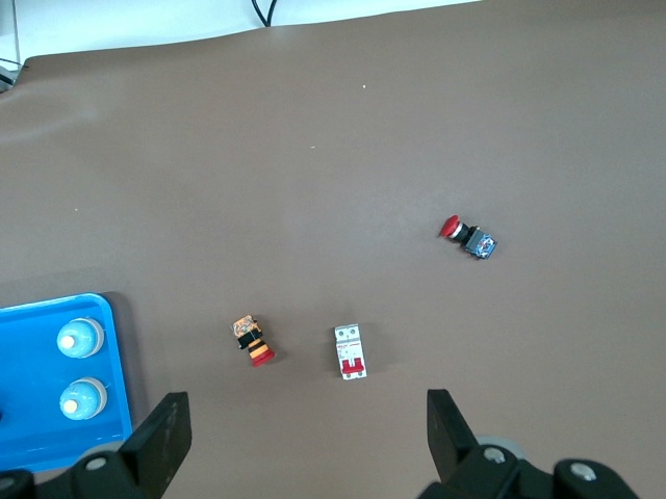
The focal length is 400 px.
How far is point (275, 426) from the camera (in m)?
0.647
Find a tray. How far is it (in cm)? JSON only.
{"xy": [31, 348], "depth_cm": 66.0}
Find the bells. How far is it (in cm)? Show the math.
Location: (80, 338)
Endpoints: (80, 318), (80, 358)
Size in pixels = 358 - 318 = 40 px
True size: about 6.2 cm
Distance = focal length * true size / size in pixels = 400 * 6.2 / 40 = 62.0 cm
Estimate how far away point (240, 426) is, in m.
0.649
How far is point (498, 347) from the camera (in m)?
0.633
